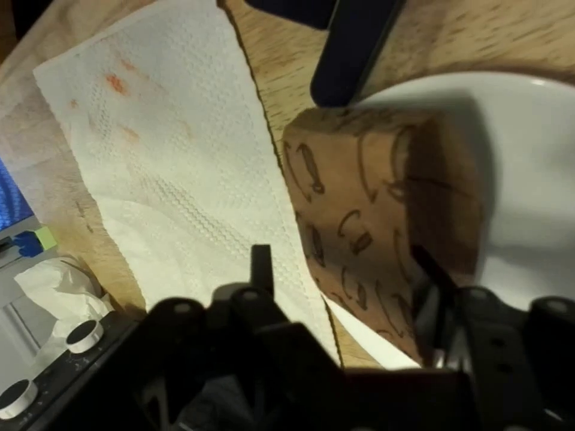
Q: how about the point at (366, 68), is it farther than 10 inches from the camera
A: No
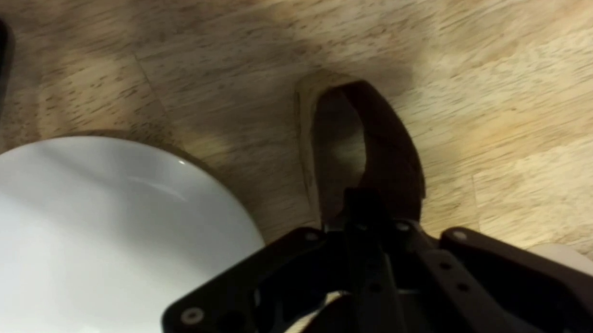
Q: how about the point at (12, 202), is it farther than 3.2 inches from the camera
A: Yes
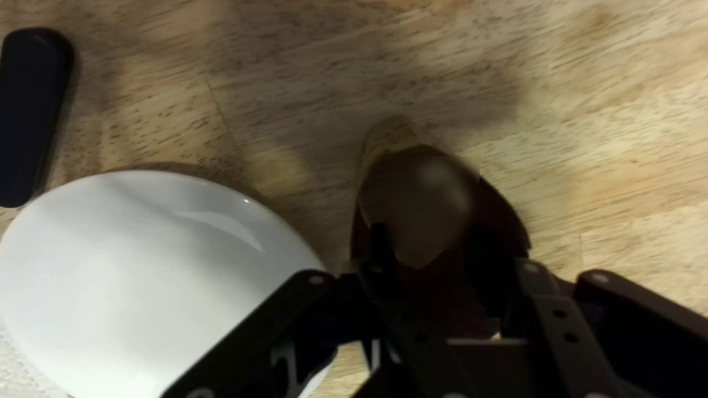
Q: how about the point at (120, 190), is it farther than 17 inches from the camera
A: No
